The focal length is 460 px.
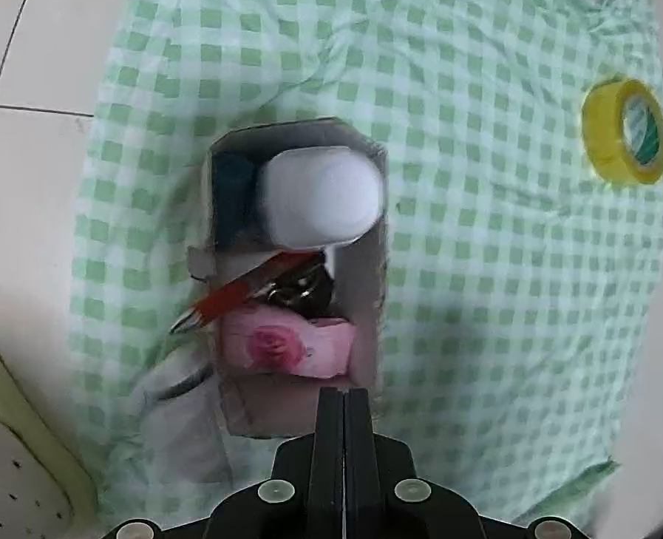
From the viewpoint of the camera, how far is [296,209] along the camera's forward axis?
0.205 meters

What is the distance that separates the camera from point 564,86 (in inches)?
15.84

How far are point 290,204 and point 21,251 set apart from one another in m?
0.227

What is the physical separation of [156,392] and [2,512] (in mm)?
154

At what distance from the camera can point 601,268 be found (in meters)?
0.446

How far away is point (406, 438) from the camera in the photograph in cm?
40.0

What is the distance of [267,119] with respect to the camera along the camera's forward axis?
0.323 meters

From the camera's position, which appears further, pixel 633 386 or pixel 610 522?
pixel 610 522

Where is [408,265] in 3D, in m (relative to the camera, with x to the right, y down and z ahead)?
(0.063, -0.003, 0.376)

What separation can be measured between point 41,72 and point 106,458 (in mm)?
305

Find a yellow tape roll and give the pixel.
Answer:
(627, 131)

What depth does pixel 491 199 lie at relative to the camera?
0.390 m

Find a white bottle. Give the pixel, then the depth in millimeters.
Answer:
(324, 198), 200 millimeters

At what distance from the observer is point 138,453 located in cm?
32.1

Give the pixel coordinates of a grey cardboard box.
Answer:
[369,302]

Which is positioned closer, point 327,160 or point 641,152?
point 327,160

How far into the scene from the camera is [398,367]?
38.6 cm

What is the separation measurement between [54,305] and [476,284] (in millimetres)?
352

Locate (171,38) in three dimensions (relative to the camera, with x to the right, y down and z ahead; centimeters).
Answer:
(-11.9, -17.1, 29.3)

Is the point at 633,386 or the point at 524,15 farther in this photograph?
the point at 633,386

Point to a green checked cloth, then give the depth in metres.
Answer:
(491, 302), 0.406 metres

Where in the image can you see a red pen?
(225, 305)
